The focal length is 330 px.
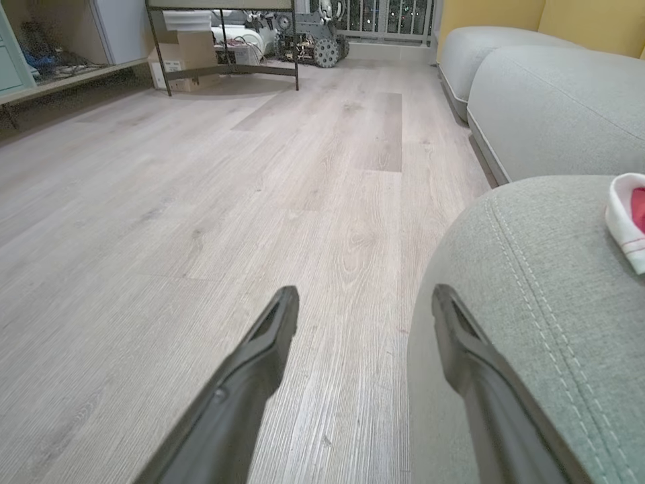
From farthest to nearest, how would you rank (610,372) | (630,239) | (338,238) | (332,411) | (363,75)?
(363,75) > (338,238) > (332,411) > (630,239) > (610,372)

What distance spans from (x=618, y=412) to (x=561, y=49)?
1389mm

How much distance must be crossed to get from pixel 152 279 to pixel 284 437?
1.477 ft

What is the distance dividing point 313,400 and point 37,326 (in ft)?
1.721

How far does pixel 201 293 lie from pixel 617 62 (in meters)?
1.195

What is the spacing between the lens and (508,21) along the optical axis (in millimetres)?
2183

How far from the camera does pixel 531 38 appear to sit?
1466 millimetres

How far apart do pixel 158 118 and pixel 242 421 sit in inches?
74.61

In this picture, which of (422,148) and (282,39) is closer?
(422,148)

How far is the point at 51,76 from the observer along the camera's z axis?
158.6 centimetres

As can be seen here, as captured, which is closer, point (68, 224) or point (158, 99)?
point (68, 224)

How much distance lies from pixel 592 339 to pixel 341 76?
2739 mm

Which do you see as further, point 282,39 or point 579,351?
point 282,39

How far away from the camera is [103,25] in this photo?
176.4cm

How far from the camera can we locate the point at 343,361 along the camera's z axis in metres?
0.554

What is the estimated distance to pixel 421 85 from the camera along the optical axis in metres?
2.358

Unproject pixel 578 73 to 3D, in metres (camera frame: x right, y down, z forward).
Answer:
(0.585, -0.387, 0.701)

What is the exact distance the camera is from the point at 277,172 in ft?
3.825

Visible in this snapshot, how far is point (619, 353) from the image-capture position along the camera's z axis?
5.51 inches

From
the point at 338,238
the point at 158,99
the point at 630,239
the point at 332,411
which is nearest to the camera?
the point at 630,239

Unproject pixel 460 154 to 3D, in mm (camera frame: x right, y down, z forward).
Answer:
(544, -344, 1278)

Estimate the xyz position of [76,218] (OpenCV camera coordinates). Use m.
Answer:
(-0.645, -0.063, 0.963)

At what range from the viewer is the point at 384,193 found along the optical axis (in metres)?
1.031
